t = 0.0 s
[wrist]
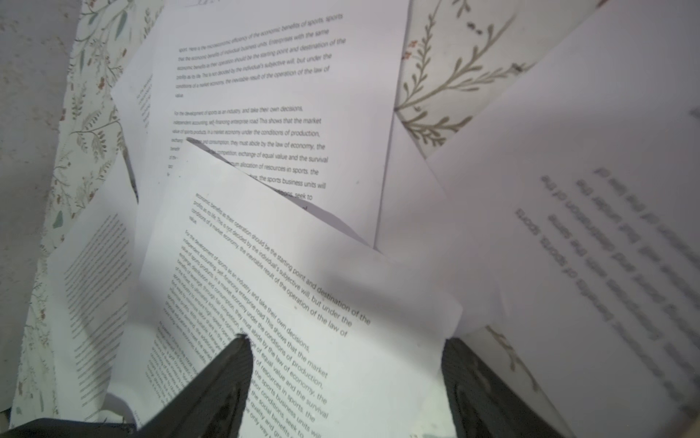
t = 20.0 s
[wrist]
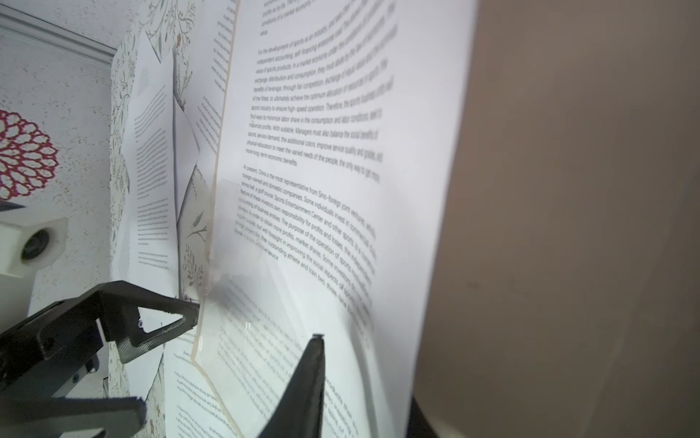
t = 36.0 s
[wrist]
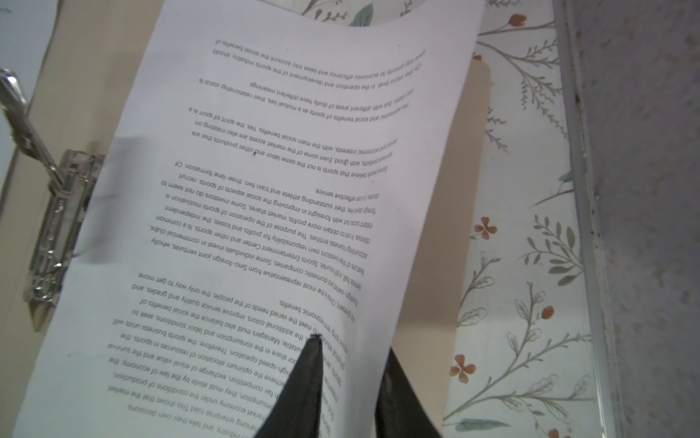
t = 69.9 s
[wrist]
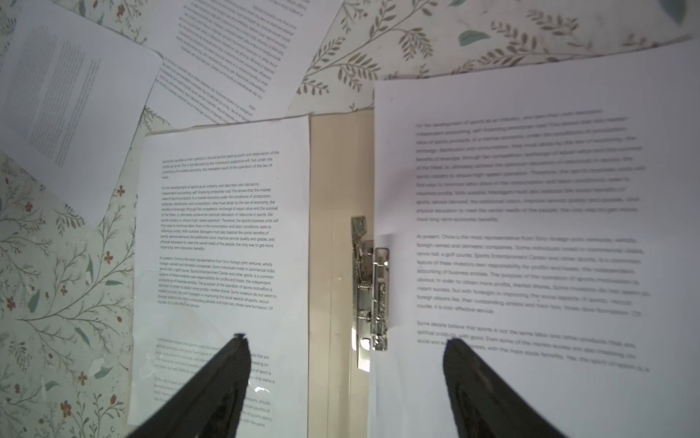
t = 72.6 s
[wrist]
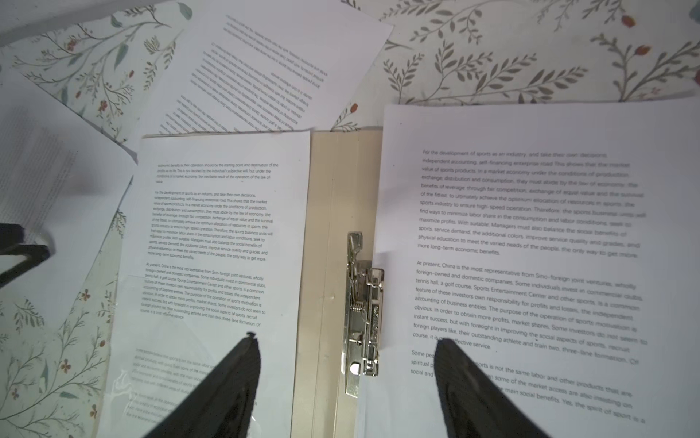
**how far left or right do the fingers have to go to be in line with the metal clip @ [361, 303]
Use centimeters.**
right: 1.3

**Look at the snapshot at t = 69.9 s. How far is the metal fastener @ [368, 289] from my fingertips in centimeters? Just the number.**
11.0

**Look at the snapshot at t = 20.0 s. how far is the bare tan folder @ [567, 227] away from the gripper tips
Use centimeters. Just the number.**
8.2

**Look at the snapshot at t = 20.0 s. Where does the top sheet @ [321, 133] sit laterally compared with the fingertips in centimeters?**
left: 1.0

